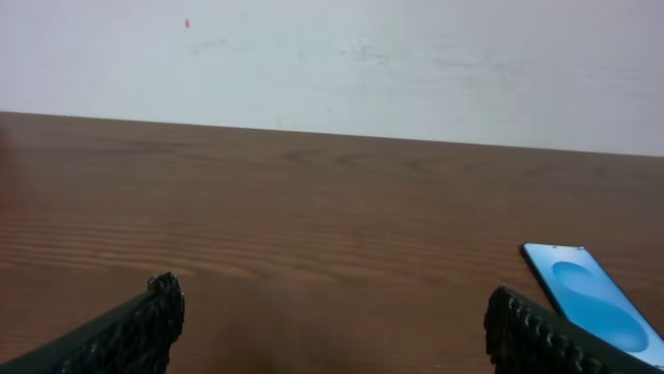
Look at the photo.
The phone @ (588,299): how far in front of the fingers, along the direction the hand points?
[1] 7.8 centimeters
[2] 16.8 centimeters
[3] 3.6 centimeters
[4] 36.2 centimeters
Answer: [2] 16.8 centimeters
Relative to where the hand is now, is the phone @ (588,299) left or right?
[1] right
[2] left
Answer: [1] right
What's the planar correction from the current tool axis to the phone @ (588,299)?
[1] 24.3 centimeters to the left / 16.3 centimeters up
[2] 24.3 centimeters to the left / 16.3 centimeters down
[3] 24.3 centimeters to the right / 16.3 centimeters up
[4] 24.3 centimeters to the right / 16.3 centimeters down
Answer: [4] 24.3 centimeters to the right / 16.3 centimeters down
